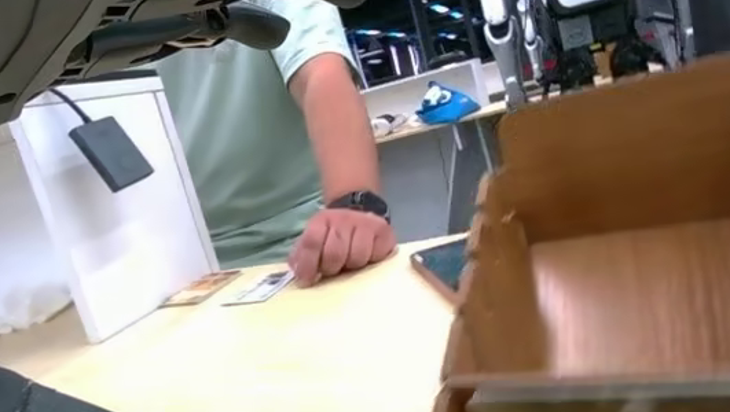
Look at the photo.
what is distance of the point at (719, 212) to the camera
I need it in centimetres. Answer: Its depth is about 23.2 centimeters.
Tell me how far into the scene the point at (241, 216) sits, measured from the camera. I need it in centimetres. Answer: Somewhere near 92.7 centimeters.
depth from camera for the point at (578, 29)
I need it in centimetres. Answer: That's 202.7 centimeters.
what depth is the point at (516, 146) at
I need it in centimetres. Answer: 25.2 centimeters.
